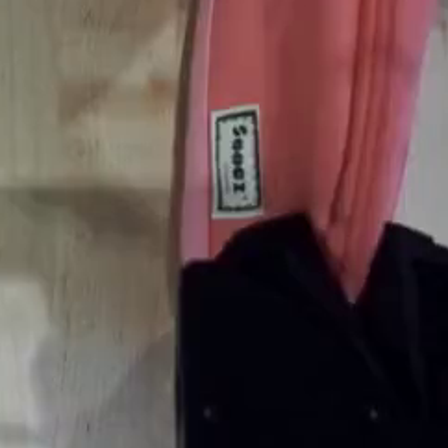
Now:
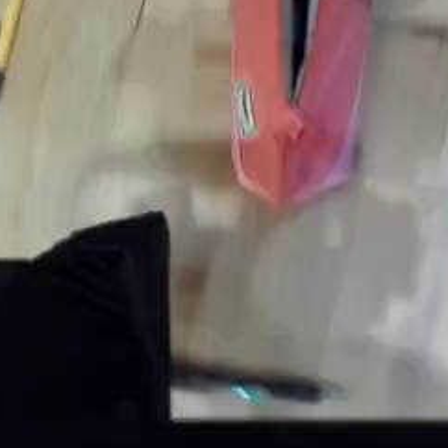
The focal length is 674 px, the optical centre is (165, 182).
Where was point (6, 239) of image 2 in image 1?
out of view
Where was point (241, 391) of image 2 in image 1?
out of view
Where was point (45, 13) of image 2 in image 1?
out of view
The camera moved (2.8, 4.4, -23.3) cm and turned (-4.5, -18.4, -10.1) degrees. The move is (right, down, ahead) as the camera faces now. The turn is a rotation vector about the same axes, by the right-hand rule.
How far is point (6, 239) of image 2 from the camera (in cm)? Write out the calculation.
In image 1: out of view, so can't triangulate
Estimated depth ≈ 49.4 cm
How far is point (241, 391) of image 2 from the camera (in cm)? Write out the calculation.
In image 1: out of view, so can't triangulate
Estimated depth ≈ 46.8 cm
